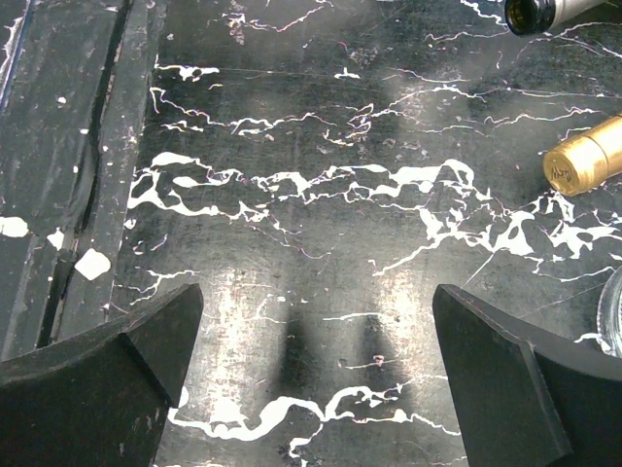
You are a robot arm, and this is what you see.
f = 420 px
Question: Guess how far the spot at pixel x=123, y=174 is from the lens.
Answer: 284mm

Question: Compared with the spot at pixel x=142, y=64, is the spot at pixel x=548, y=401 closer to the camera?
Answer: yes

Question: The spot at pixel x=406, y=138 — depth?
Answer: 269mm

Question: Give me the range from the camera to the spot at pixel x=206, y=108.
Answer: 282mm

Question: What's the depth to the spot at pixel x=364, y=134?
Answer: 271mm

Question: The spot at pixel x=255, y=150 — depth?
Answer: 272mm

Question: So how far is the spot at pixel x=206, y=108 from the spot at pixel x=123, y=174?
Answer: 71mm

